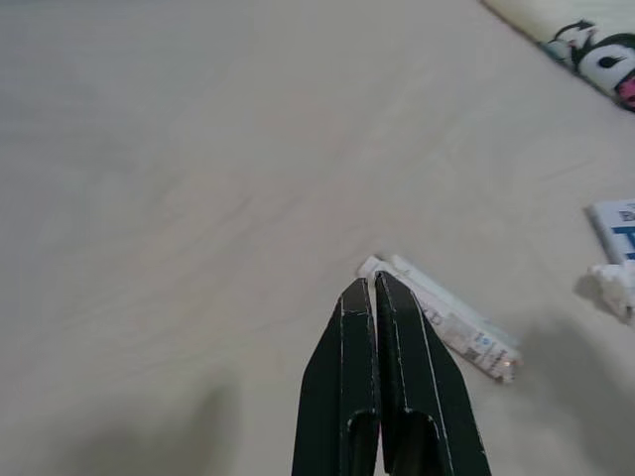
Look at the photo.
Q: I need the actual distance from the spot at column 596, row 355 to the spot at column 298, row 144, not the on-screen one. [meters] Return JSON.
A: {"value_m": 0.353}
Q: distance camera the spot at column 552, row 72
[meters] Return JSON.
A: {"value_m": 0.554}
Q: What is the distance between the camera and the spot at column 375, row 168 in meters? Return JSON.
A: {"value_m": 0.446}
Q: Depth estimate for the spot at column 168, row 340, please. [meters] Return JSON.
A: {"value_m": 0.329}
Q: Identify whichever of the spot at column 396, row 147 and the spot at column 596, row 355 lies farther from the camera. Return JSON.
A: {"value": "spot at column 396, row 147"}
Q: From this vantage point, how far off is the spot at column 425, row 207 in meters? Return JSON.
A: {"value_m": 0.411}
